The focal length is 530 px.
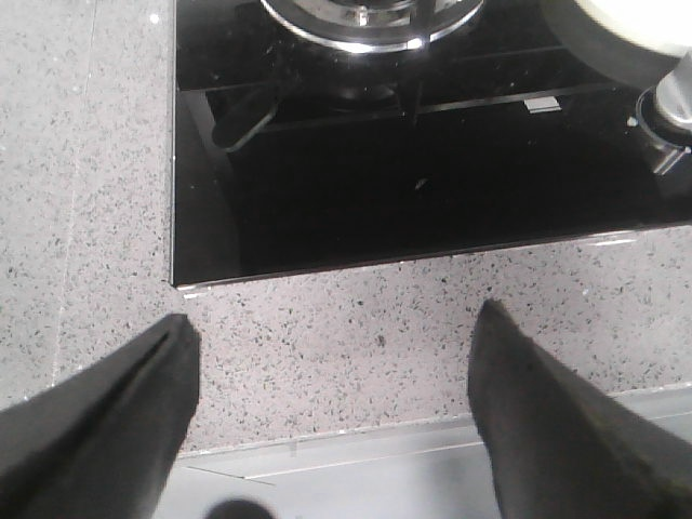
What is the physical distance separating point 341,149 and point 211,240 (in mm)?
96

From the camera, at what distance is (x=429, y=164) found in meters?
0.322

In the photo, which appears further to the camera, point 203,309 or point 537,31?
point 537,31

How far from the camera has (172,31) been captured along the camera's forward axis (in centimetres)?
38.3

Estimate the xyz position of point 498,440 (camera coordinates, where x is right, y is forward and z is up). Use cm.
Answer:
(2.9, 10.1, -3.9)

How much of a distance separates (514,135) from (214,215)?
7.44 inches

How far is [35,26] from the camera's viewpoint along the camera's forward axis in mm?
389

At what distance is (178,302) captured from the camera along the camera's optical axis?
290 millimetres

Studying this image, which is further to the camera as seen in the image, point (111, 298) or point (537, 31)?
point (537, 31)

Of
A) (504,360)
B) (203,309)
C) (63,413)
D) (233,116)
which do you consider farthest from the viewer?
(233,116)

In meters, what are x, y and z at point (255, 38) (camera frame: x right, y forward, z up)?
(-0.064, 0.374, 0.138)

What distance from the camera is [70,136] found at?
0.343 m

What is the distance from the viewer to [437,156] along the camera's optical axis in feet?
1.065

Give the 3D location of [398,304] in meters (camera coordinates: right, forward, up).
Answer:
(0.028, 0.287, -0.037)

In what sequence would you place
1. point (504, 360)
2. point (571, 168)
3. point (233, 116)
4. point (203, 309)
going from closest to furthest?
point (504, 360) < point (203, 309) < point (571, 168) < point (233, 116)

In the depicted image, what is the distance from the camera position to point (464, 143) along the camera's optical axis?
0.328 m

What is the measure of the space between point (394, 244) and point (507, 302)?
0.225 ft

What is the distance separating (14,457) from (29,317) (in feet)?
0.868

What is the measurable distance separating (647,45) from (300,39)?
0.765ft

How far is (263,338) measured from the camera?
28.0 centimetres

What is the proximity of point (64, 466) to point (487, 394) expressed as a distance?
0.252ft

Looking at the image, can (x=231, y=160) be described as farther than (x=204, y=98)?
No

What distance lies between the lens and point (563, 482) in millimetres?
79
